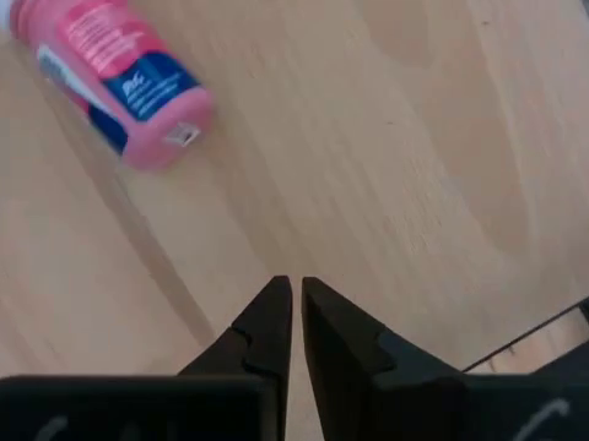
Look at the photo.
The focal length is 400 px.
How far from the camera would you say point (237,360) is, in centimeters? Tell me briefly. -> 6.1 cm.
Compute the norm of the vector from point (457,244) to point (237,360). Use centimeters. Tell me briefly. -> Straight line: 13.3 cm.
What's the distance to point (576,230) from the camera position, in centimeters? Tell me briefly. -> Roughly 17.4 cm.
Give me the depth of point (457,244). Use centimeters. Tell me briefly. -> Depth: 17.0 cm.
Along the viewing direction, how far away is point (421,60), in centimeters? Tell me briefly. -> About 16.5 cm from the camera.
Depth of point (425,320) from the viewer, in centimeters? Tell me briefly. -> Estimated at 17.0 cm.
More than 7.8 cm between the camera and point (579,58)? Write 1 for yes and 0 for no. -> 1
